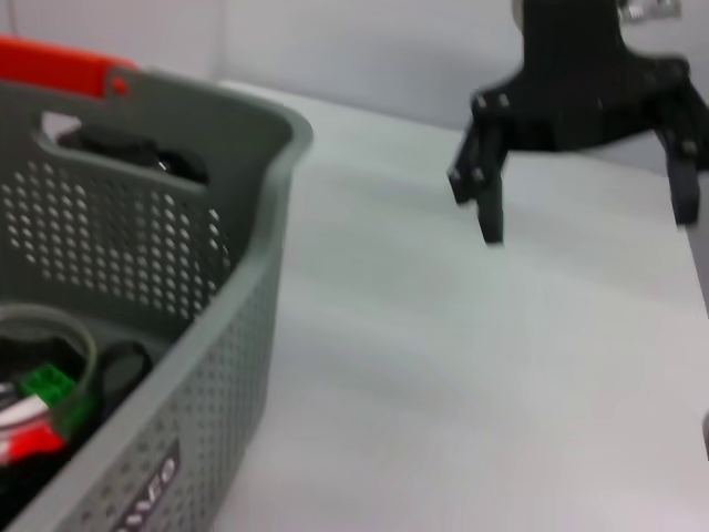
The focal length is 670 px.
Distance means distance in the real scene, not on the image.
From the spot at [707, 501] to the spot at [558, 374] it is 119 millimetres.
In the depth comparison of the spot at [147, 501] and the spot at [558, 374], the closer one is the spot at [147, 501].
Weighing the spot at [583, 337] against the spot at [707, 501] for camera distance, the nearer is the spot at [707, 501].
